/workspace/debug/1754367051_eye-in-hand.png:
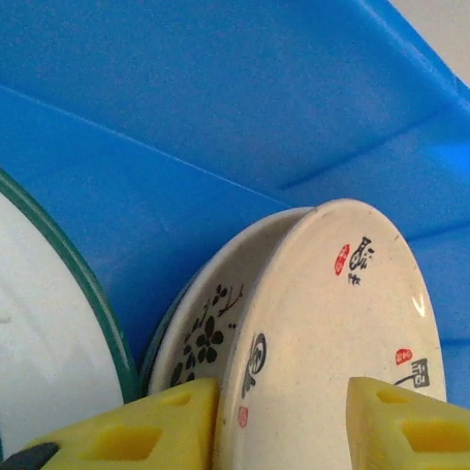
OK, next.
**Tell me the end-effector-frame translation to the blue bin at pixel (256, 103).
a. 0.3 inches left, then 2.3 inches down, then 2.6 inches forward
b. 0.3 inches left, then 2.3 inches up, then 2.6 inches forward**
b

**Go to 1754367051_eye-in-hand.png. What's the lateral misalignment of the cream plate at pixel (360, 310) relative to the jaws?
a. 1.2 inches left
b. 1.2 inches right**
b

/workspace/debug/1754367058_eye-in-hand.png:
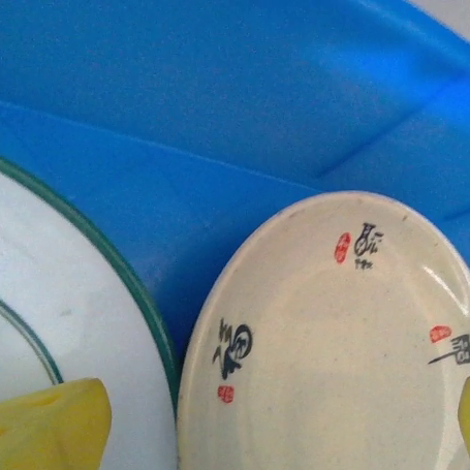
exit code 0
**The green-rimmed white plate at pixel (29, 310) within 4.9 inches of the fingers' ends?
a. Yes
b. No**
a

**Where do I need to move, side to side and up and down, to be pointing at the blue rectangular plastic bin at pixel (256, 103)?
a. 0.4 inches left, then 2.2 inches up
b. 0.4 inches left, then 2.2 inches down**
a

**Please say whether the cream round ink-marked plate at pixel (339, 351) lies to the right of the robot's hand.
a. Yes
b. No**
a

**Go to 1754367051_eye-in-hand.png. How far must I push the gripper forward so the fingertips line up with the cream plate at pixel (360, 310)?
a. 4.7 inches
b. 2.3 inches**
b

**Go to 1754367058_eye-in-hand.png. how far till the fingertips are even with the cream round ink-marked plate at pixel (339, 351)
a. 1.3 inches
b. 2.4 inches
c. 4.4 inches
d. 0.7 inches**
b

